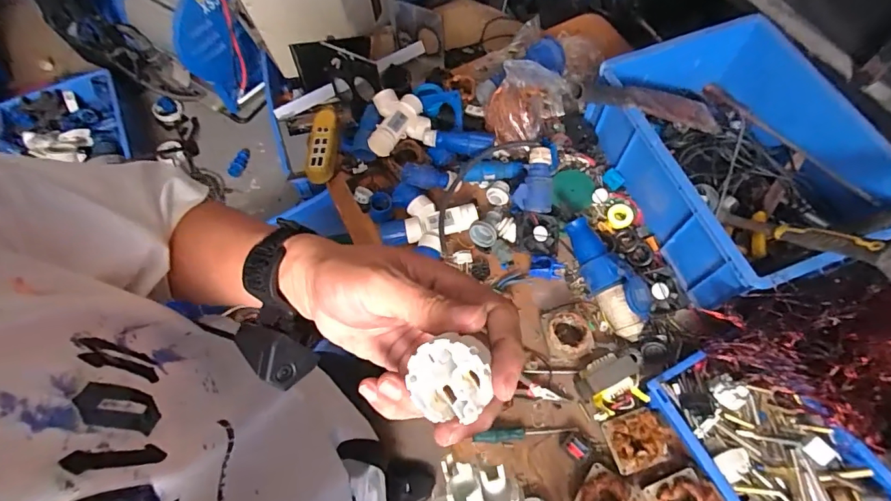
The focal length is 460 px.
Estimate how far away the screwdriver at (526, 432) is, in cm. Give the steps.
Opposite edges: (472, 437), (579, 431)
Actual size across the view ≈ 17.7 cm
Size in the image = sqrt((579 - 472)^2 + (437 - 431)^2) = 107 px
Depth = focal length * actual size / size in the image = 460 * 17.7 / 107 = 76.1 cm
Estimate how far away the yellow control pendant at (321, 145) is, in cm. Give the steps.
Opposite edges: (328, 106), (318, 184)
Actual size across the view ≈ 17.2 cm
Size in the image = sqrt((328 - 318)^2 + (184 - 106)^2) = 79 px
Depth = focal length * actual size / size in the image = 460 * 17.2 / 79 = 100.2 cm
